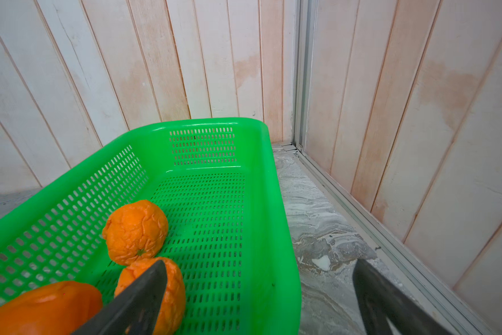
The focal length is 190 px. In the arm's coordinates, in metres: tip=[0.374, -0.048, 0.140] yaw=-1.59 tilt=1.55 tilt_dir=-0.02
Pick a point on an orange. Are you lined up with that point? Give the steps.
Orange: at (135, 230)
Where the gripper would land, going straight down: (267, 311)
Offset right in the picture: about -0.143 m
Offset up in the picture: about 0.088 m
Picture right, in the arm's axes = (cos(yaw), sin(yaw)) = (cos(-1.59), sin(-1.59)) = (-0.019, -1.000)
Picture up, in the arm's axes = (-sin(yaw), cos(yaw)) = (1.000, -0.019)
Move = offset right * picture right + offset up * picture up = -0.143 * (-0.019, -1.000) + 0.088 * (1.000, -0.019) = (0.091, 0.141) m
Goal = tip + move = (0.374, -0.048) + (0.091, 0.141) = (0.465, 0.093) m
Distance to move = sqrt(0.091^2 + 0.141^2) = 0.168 m
Lined up (within 0.02 m)? 0.168 >= 0.02, so no
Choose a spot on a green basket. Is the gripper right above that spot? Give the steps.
Green basket: at (199, 166)
Where the gripper would land, going straight down: (267, 311)
Offset right in the picture: about -0.137 m
Offset up in the picture: about 0.281 m
Picture right, in the arm's axes = (cos(yaw), sin(yaw)) = (cos(-1.59), sin(-1.59)) = (-0.019, -1.000)
Picture up, in the arm's axes = (-sin(yaw), cos(yaw)) = (1.000, -0.019)
Move = offset right * picture right + offset up * picture up = -0.137 * (-0.019, -1.000) + 0.281 * (1.000, -0.019) = (0.284, 0.132) m
Goal = tip + move = (0.374, -0.048) + (0.284, 0.132) = (0.658, 0.084) m
Distance to move = sqrt(0.284^2 + 0.132^2) = 0.313 m
Lined up (within 0.02 m)? 0.313 >= 0.02, so no
